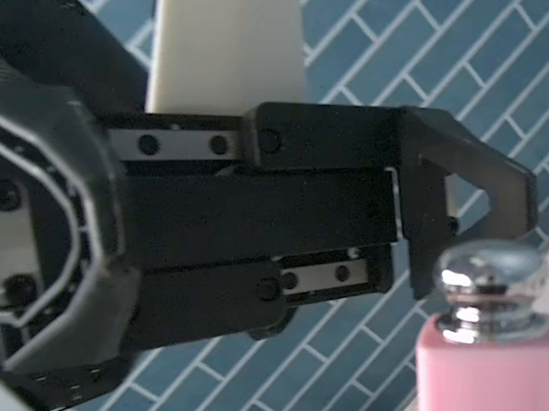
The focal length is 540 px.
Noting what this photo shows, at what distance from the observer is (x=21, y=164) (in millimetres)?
147

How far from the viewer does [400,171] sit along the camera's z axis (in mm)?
184

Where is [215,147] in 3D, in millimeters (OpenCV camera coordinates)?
(-13, -14, 168)

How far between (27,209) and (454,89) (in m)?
0.575

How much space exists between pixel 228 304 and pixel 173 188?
32mm

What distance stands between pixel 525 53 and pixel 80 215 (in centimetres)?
62.4

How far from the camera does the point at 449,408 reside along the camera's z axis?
0.065m

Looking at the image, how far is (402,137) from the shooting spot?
184mm

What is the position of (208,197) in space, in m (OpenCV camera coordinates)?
(-0.015, -0.001, 0.162)

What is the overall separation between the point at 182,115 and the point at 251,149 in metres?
0.019

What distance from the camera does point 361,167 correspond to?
6.96 inches

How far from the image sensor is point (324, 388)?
707 mm

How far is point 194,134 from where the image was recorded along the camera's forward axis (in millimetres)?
165

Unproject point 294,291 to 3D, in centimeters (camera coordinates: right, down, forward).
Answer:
(0.7, 2.4, 17.0)

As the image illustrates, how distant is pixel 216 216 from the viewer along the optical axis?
0.162 metres

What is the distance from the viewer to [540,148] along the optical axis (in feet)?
2.130
